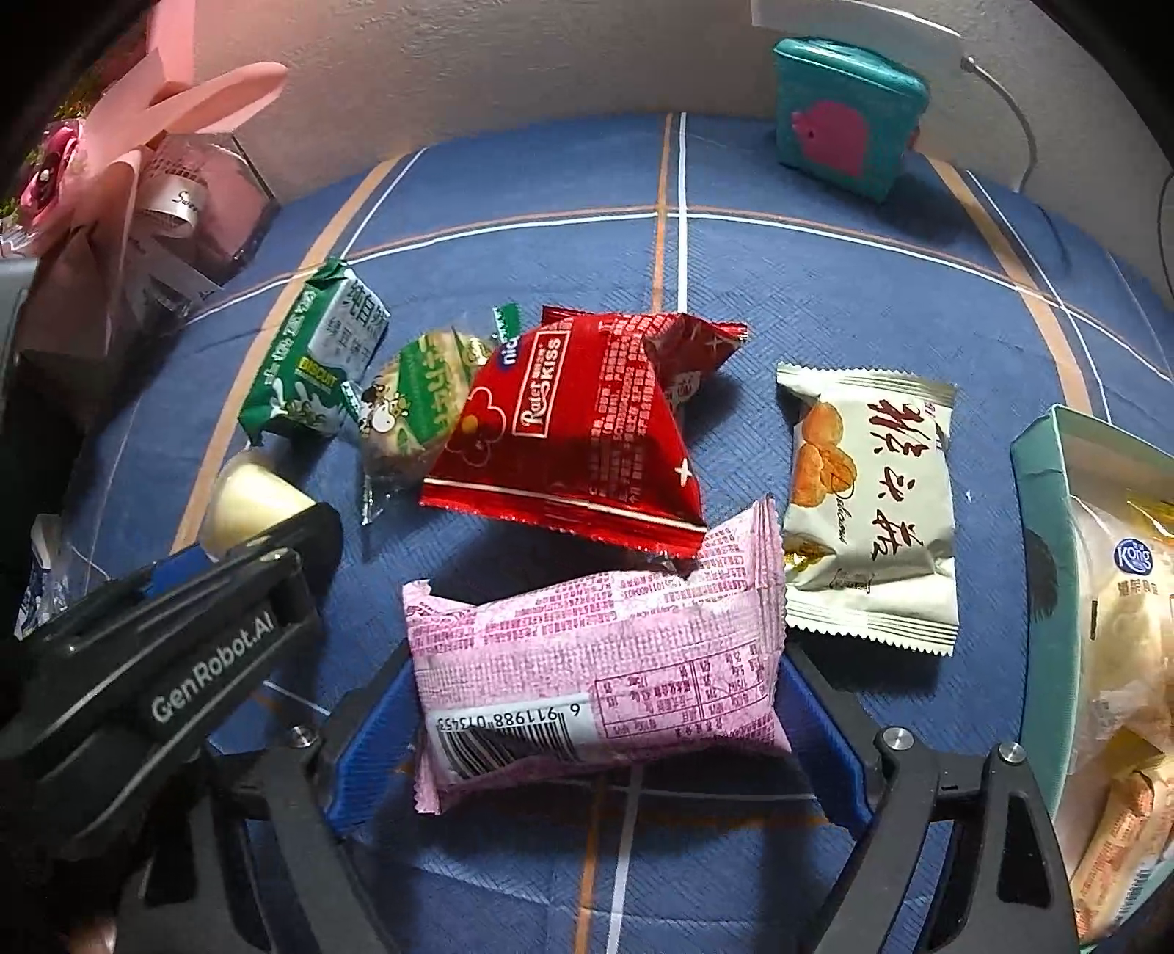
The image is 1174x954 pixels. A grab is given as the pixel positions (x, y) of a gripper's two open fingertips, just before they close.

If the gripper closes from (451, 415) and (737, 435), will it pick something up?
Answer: Yes

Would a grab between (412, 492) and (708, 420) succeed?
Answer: Yes

